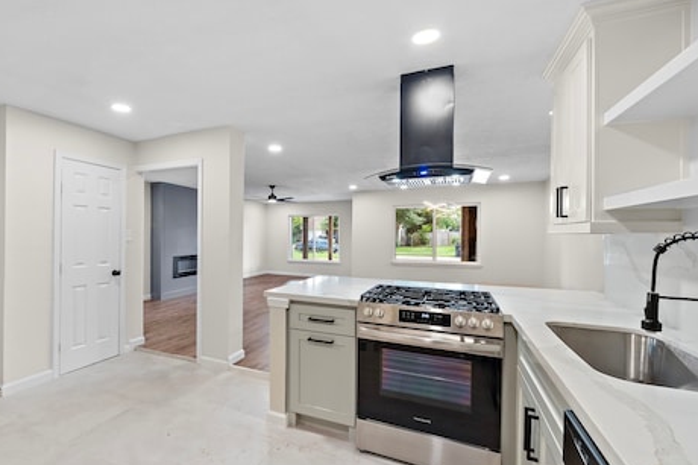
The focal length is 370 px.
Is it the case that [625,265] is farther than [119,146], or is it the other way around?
[119,146]

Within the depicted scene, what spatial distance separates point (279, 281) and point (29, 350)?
678cm

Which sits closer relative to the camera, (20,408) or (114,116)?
(20,408)

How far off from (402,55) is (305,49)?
0.60 metres

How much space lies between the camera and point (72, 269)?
10.6ft

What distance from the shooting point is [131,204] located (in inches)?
153

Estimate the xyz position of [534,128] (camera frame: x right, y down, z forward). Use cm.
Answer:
(185, -107, 412)

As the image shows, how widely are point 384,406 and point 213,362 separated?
2052 millimetres

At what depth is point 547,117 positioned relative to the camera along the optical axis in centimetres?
377

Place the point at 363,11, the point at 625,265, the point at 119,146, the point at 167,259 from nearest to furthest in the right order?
the point at 363,11
the point at 625,265
the point at 119,146
the point at 167,259

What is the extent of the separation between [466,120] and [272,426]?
321 cm

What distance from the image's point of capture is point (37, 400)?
103 inches

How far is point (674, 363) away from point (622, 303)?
744mm

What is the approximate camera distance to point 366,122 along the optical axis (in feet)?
12.2

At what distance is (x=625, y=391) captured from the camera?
3.91 ft

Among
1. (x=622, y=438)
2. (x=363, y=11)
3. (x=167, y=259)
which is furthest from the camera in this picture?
(x=167, y=259)

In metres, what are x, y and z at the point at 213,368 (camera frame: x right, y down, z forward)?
(-1.39, 1.37, 3.51)

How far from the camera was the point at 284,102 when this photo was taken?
3.05m

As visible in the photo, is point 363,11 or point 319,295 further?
point 319,295

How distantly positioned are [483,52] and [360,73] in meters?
0.76

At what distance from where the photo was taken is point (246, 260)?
10.2 meters

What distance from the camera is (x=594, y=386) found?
1211mm

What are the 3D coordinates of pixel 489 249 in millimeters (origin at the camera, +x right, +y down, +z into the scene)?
(2826, 374, 8196)
